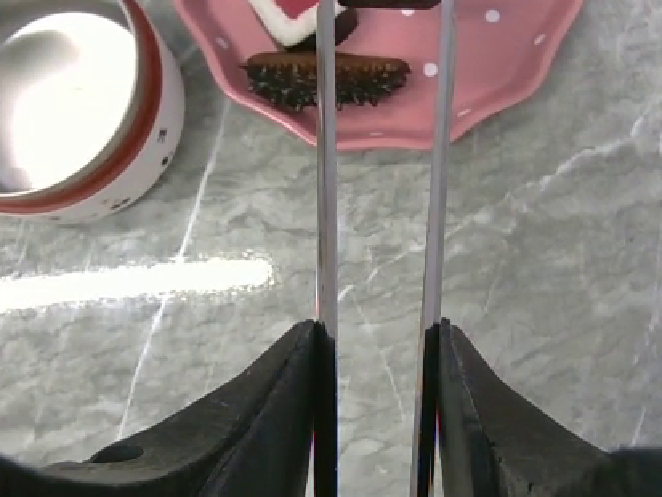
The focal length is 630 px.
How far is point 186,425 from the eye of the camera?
0.089 m

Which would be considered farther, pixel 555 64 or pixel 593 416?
pixel 555 64

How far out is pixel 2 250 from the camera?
1.068 feet

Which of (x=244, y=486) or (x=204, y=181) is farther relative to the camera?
(x=204, y=181)

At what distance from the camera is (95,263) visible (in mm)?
320

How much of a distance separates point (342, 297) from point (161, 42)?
142 mm

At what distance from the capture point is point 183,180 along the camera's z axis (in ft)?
1.051

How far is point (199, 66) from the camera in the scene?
12.86 inches

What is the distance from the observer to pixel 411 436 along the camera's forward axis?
293 millimetres

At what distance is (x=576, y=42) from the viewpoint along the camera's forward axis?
1.008 feet

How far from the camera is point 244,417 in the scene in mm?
90

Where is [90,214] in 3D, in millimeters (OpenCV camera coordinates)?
(-109, -16, 302)

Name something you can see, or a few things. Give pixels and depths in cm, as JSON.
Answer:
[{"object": "pink plate", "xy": [516, 26], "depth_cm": 30.2}, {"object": "metal lunch box bowl", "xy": [10, 72], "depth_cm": 32.6}]

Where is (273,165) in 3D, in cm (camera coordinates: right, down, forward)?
(-2.8, -4.0, 31.6)

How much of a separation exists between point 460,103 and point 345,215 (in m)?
0.078

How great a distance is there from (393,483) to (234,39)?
0.742 feet

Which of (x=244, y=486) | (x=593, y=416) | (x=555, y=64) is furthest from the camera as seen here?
(x=555, y=64)

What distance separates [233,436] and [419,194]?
0.774 ft
